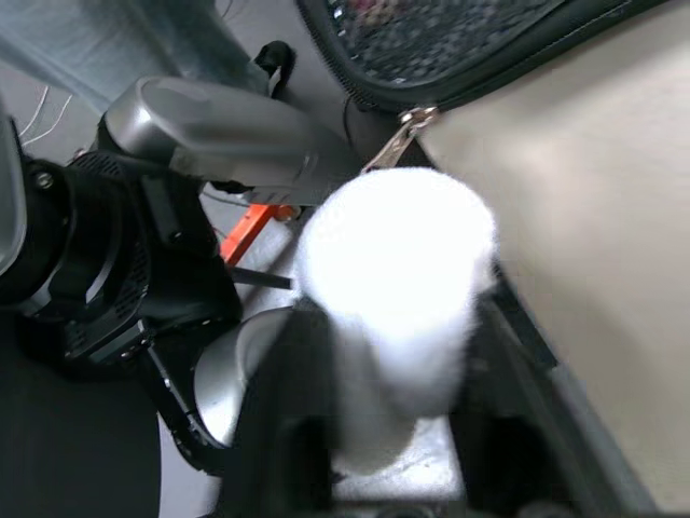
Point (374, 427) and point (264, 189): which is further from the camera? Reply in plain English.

Probably point (264, 189).

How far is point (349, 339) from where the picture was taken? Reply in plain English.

Somewhere near 75 mm.

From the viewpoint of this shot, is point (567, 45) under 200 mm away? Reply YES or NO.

YES.

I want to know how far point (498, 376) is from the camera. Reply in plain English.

Roughly 64 mm.

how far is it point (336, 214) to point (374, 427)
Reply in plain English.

I get 39 mm.

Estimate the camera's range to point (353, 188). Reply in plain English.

I'd say 83 mm.

